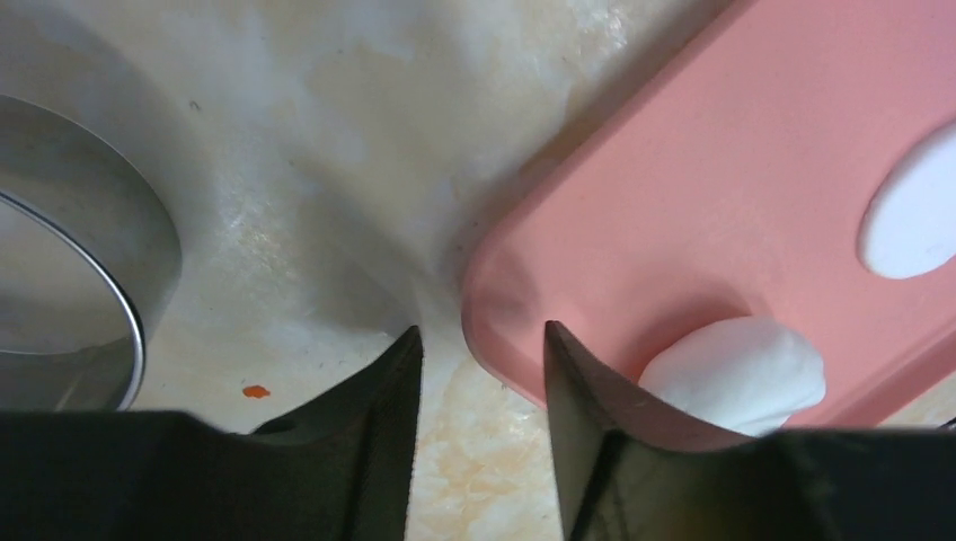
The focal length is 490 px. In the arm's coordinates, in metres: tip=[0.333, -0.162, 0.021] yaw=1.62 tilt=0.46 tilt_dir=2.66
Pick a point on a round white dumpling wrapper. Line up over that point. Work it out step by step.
Round white dumpling wrapper: pixel (738, 374)
Where the gripper would land: (482, 325)
Offset right in the image ≈ 0.077 m
Offset up in the image ≈ -0.014 m
Image right, in the arm's axes = (cos(yaw), sin(yaw)) = (cos(1.62), sin(1.62)) = (-0.049, 0.999)
Image up, in the arm's axes = (-sin(yaw), cos(yaw)) = (-0.999, -0.049)
Move = offset right × image right + offset up × image up = 0.077 × (-0.049, 0.999) + (-0.014) × (-0.999, -0.049) = (0.010, 0.078) m
Goal = tip + move = (0.333, -0.162) + (0.010, 0.078) = (0.343, -0.084) m
Distance to move = √(0.010² + 0.078²) = 0.079 m
Lined up to begin with (within 0.02 m)? 0.079 ≥ 0.02, so no
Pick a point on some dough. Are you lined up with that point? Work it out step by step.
Dough: pixel (908, 231)
Where the gripper would land: (482, 325)
Offset right in the image ≈ 0.164 m
Offset up in the image ≈ 0.016 m
Image right, in the arm's axes = (cos(yaw), sin(yaw)) = (cos(1.62), sin(1.62)) = (-0.049, 0.999)
Image up, in the arm's axes = (-sin(yaw), cos(yaw)) = (-0.999, -0.049)
Move = offset right × image right + offset up × image up = 0.164 × (-0.049, 0.999) + 0.016 × (-0.999, -0.049) = (-0.024, 0.163) m
Goal = tip + move = (0.333, -0.162) + (-0.024, 0.163) = (0.309, 0.001) m
Distance to move = √((-0.024)² + 0.163²) = 0.165 m
Lined up (within 0.02 m)? 0.165 ≥ 0.02, so no
